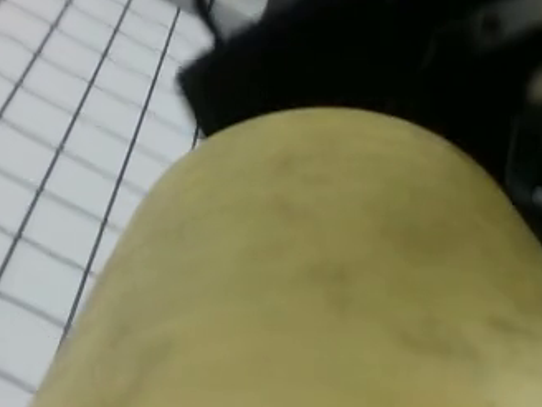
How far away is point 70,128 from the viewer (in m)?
0.65

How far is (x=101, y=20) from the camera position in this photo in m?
0.81

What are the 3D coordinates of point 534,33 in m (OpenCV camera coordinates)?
(0.049, -0.032, 0.196)

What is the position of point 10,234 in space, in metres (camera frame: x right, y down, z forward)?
(-0.141, 0.016, 0.533)

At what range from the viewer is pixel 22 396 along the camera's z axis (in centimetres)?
44.8

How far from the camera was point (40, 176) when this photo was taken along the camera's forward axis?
1.946ft

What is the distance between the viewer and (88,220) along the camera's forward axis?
0.58 metres

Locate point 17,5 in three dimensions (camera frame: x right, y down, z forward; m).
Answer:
(-0.190, -0.148, 0.749)

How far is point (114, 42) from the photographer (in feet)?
2.59

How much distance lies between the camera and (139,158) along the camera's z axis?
671 millimetres

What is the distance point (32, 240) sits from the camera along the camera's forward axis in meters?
0.54

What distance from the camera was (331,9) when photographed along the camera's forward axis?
203 millimetres
